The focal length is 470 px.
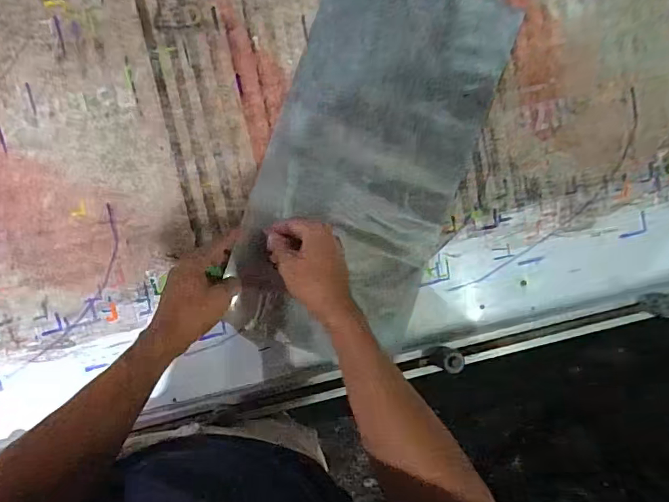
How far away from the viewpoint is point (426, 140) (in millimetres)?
641

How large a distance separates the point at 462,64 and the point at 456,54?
0.047 ft

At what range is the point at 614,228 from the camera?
68.6cm

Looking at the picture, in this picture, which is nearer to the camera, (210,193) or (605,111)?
(210,193)

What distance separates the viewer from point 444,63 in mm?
646

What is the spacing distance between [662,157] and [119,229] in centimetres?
71.5

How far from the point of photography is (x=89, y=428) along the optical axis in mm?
356

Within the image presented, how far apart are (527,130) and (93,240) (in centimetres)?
57.3

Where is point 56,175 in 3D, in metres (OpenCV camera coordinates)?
(-0.337, -0.089, 0.544)

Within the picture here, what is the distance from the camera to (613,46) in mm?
690

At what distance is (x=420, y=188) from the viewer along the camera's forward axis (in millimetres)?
644

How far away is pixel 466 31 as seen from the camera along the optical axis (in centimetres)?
65.1

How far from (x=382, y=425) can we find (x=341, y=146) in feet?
1.16

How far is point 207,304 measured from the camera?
1.536ft

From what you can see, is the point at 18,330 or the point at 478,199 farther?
the point at 478,199

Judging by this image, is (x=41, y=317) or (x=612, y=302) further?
(x=612, y=302)

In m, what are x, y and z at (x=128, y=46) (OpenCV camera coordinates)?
(-0.247, -0.239, 0.564)

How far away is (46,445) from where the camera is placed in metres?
0.33

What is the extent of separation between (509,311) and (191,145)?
0.47m

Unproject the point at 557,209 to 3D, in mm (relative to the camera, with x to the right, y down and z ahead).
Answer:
(288, -49, 676)

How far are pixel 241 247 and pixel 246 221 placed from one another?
3.3 cm
